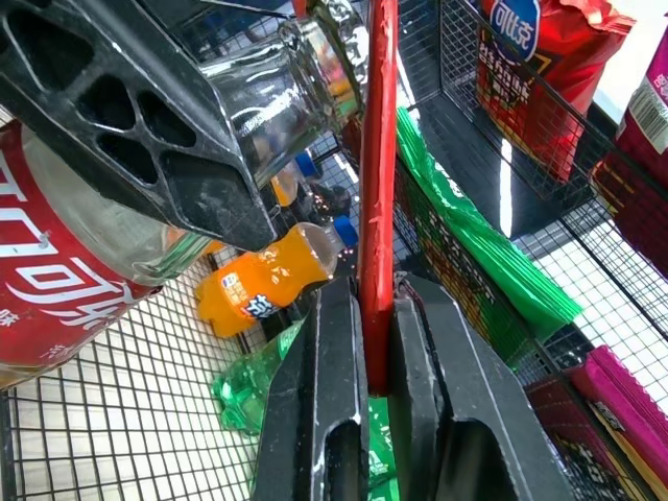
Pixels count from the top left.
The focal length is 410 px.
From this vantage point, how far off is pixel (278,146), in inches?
Around 4.1 in.
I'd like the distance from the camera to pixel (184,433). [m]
I'd say 0.261 m.
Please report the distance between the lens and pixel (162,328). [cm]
Roughly 30.5 cm from the viewpoint.
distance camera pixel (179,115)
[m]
Around 0.068 m.
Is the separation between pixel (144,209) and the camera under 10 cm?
yes
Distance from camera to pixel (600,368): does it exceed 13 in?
no
